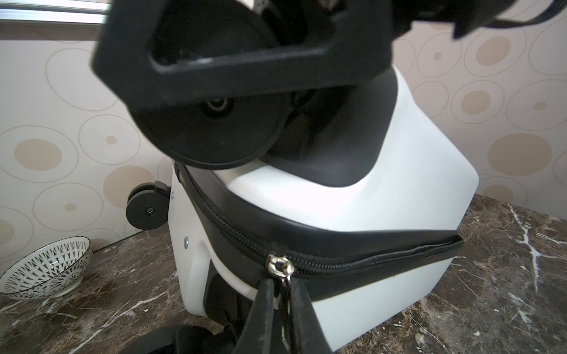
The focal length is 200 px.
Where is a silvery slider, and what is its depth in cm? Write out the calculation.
Location: (280, 266)
Edges: (268, 257), (290, 276)
Size in the image = √((290 − 268)² + (276 − 257)²) = 29 px
Actual size ≈ 1.3 cm
Distance from the camera = focal length × actual size / size in the image = 200 × 1.3 / 29 = 9.0 cm
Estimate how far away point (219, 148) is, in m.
0.080
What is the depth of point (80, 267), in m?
0.346
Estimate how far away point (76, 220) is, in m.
0.439
